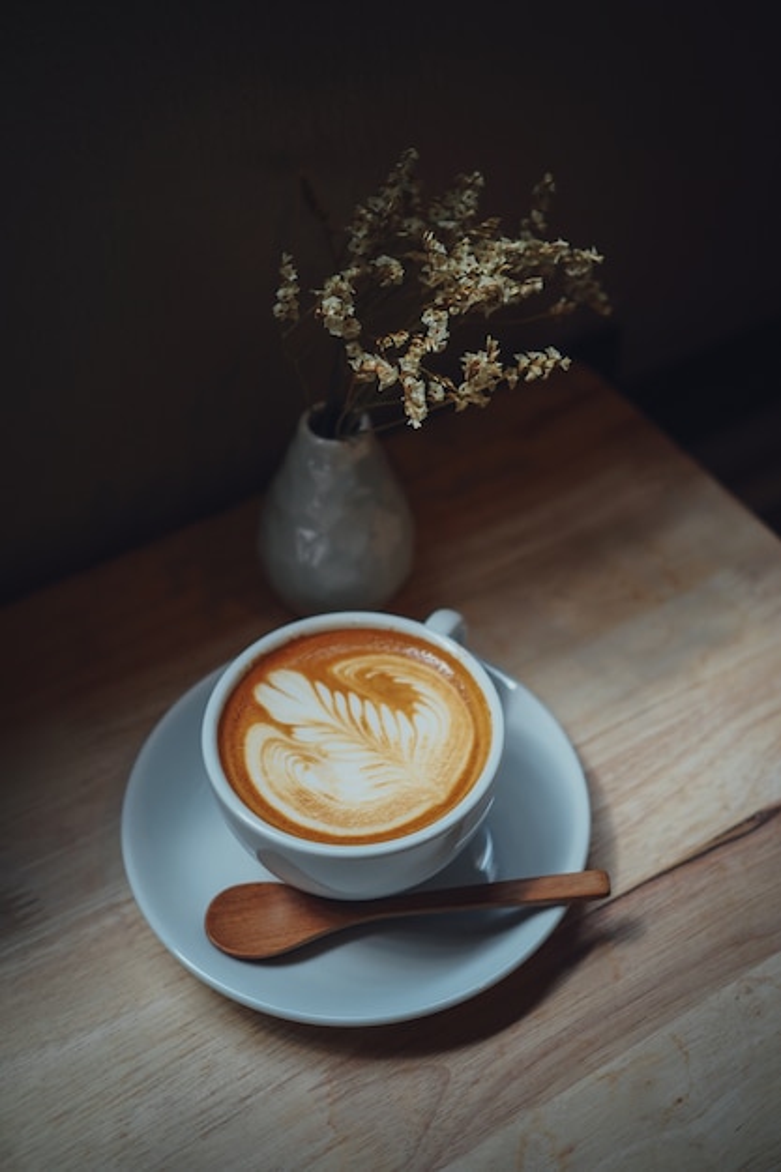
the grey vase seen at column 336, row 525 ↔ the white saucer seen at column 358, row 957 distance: 161 millimeters
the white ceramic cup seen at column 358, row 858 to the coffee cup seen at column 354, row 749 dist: 48 millimeters
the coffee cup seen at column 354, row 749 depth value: 623 millimeters
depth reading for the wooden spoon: 617 millimeters
